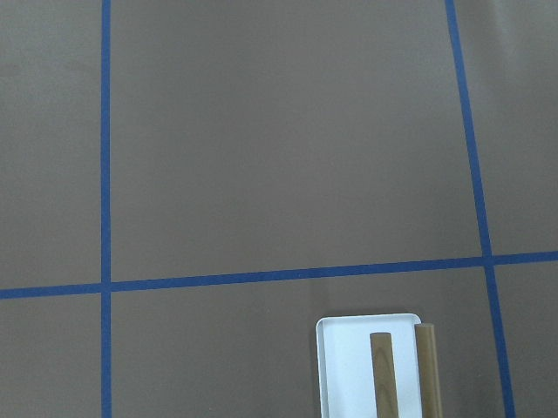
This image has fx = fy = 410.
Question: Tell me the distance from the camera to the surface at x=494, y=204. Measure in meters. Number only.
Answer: 0.435

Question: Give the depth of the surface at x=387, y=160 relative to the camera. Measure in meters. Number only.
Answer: 0.443

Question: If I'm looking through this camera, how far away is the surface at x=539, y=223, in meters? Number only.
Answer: 0.430

